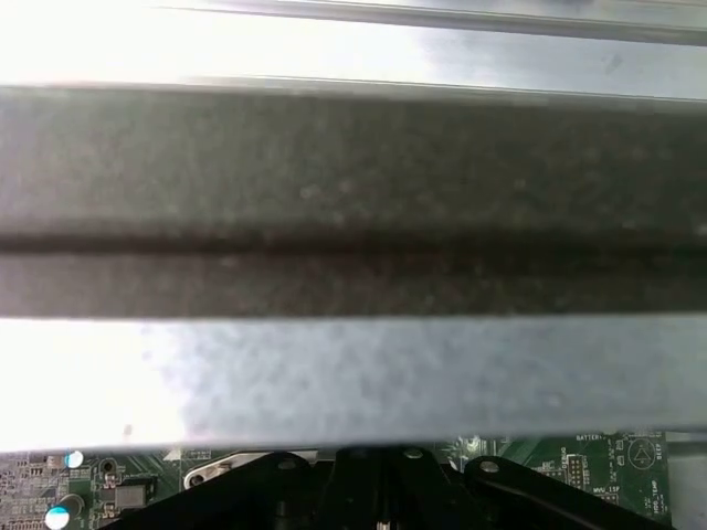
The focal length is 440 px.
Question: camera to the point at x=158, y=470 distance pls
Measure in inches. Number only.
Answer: 6.4

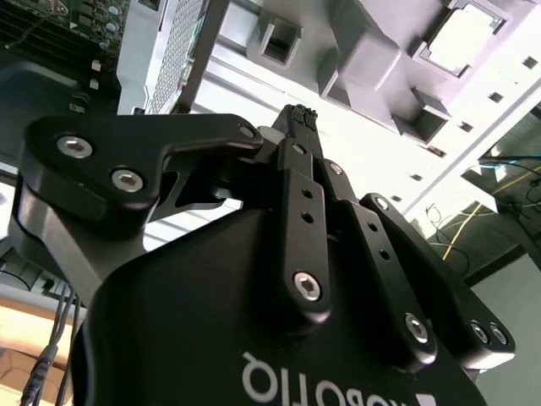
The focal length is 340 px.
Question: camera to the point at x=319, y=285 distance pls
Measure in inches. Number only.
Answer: 2.9

